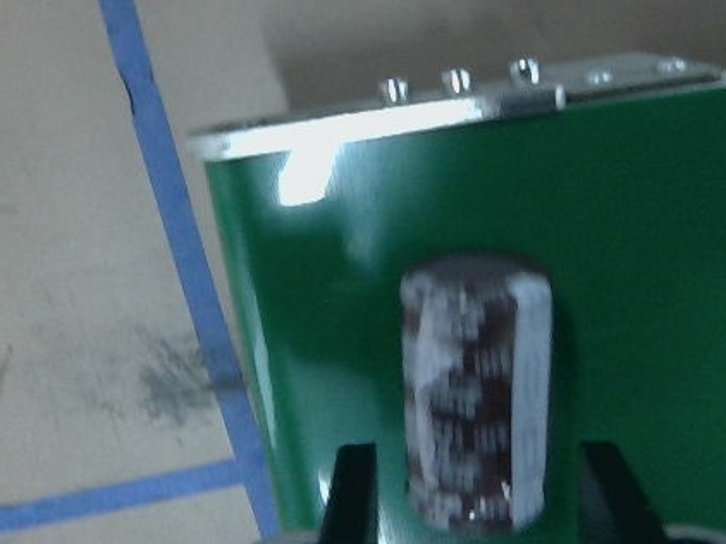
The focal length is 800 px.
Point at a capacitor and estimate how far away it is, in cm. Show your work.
Position in the image: (475, 310)
Endpoints: (476, 253), (476, 531)
Size in the image = 531 - 253 = 278 px
Actual size ≈ 6.5 cm
Depth = focal length * actual size / size in the image = 800 * 6.5 / 278 = 18.7 cm
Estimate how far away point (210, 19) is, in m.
0.235
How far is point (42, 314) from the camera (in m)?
0.255
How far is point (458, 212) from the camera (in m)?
0.175
